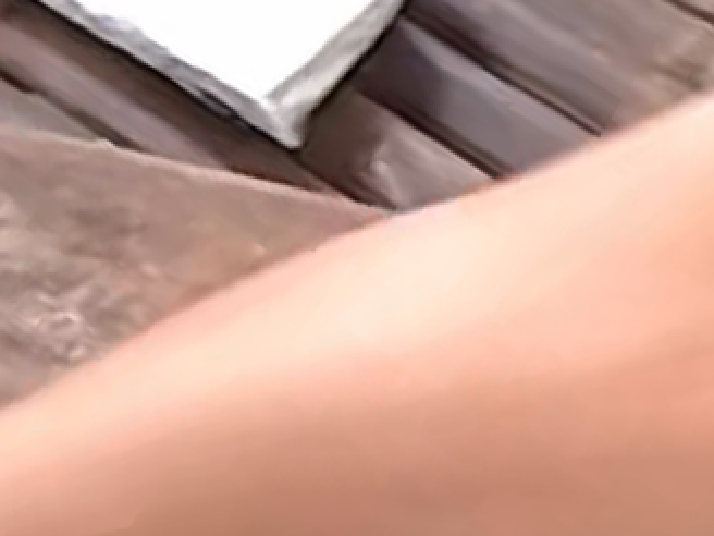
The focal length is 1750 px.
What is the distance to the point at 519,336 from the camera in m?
0.171

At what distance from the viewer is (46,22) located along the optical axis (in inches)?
21.19

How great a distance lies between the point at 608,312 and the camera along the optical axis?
0.170m

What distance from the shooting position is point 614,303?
0.171 meters

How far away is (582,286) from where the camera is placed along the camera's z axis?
17.2 centimetres

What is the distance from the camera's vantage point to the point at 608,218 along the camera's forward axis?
177 millimetres

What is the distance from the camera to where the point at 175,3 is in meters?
0.505

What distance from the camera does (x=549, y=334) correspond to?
0.170 metres

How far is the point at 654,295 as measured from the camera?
0.559 feet
